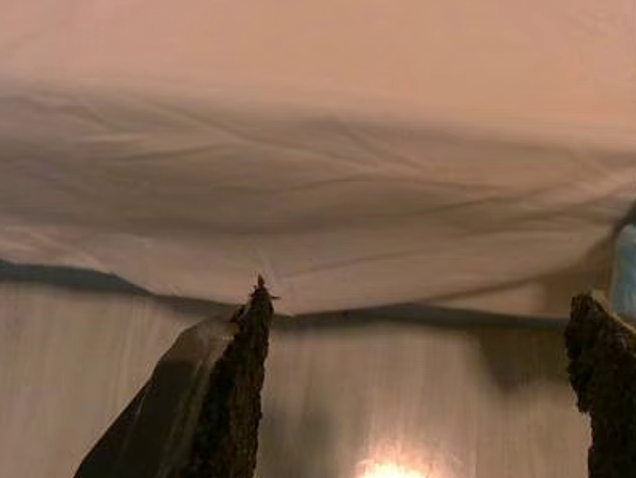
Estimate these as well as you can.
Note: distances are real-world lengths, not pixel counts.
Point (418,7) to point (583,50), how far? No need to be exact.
0.09 meters
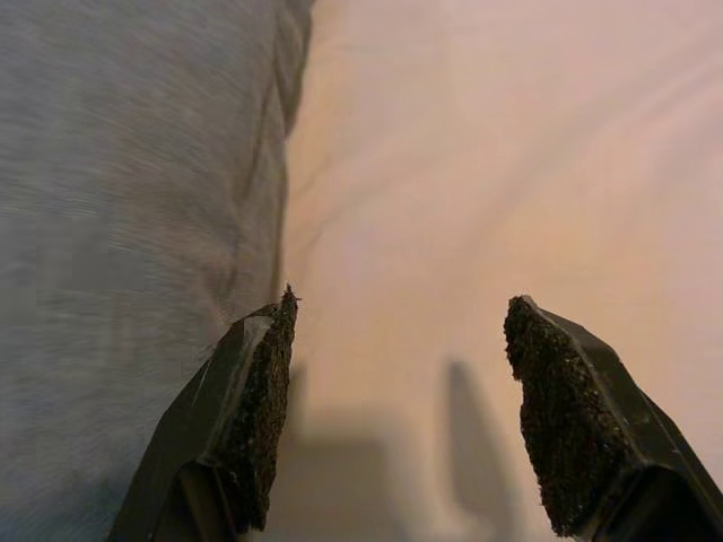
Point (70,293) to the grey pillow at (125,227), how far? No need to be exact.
0.02 meters
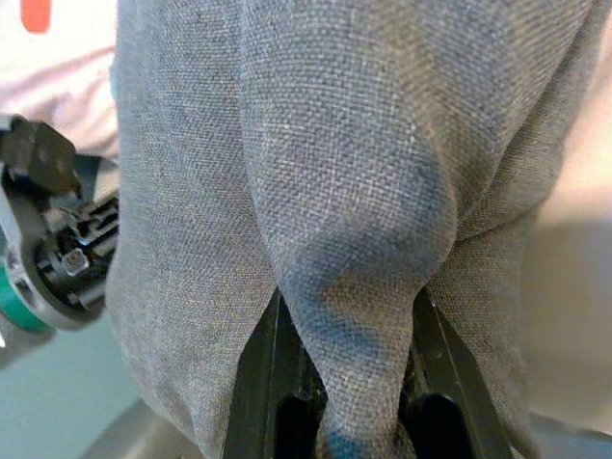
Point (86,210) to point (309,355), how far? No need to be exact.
0.17 meters
